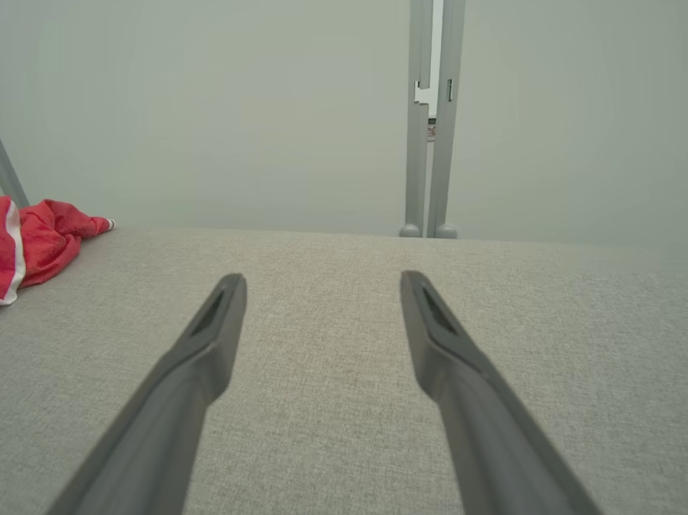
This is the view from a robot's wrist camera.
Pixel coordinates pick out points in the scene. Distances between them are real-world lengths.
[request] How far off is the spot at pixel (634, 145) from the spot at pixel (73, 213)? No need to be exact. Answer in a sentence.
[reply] The spot at pixel (73, 213) and the spot at pixel (634, 145) sit about 0.83 m from each other.
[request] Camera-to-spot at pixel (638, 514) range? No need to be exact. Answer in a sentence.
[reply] The camera sees the spot at pixel (638, 514) at a depth of 0.19 m.
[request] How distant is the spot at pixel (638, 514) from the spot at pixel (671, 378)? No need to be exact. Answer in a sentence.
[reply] The vector from the spot at pixel (671, 378) to the spot at pixel (638, 514) has a length of 0.11 m.
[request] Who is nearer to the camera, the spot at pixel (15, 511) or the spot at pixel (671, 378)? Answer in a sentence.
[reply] In this photo, of the spot at pixel (15, 511) and the spot at pixel (671, 378), the one closer to the camera is the spot at pixel (15, 511).
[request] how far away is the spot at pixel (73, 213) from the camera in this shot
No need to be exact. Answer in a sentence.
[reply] From the lens, the spot at pixel (73, 213) is about 0.45 m away.
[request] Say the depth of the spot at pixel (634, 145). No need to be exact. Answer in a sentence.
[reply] From where the picture was taken, the spot at pixel (634, 145) is about 0.64 m away.
